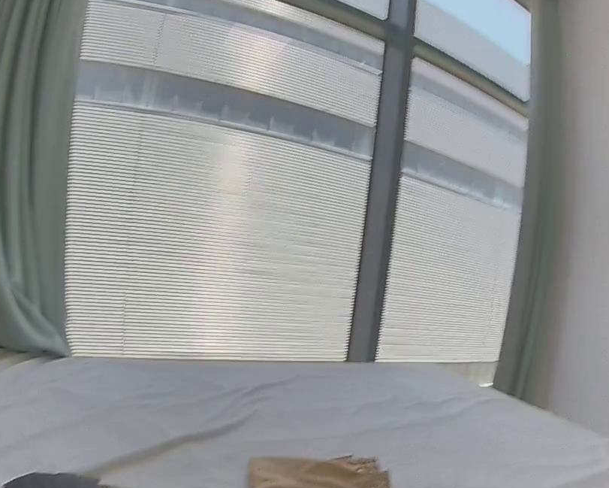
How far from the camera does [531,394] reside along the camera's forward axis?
78.02 inches

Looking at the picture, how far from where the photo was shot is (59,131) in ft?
3.830

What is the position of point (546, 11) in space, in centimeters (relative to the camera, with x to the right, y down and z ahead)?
(156.9, -163.8, 224.0)

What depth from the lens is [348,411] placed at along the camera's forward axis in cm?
103.1

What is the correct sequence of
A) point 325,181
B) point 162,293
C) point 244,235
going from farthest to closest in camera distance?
point 325,181 > point 244,235 > point 162,293

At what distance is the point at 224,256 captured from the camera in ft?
5.083

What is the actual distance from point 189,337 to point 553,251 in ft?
6.654

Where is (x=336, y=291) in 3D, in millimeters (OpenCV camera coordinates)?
(151, 218, 1812)

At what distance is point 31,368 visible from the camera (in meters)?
0.981

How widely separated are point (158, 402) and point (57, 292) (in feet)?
1.942

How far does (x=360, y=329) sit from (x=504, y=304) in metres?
0.974

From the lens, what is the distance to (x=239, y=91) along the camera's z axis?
160.0cm

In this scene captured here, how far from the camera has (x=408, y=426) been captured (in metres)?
0.958

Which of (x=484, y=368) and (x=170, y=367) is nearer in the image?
(x=170, y=367)

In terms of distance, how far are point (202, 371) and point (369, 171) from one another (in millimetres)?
1212

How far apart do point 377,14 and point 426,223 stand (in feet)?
3.647

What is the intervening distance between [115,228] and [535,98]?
7.838 feet

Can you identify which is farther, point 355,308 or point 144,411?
point 355,308

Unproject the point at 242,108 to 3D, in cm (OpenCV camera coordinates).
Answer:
(-25.3, -56.0, 160.1)

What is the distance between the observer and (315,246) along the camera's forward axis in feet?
5.759

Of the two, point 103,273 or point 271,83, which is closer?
point 103,273

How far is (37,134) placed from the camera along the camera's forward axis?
44.22 inches

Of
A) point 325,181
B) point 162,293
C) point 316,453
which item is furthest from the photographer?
point 325,181
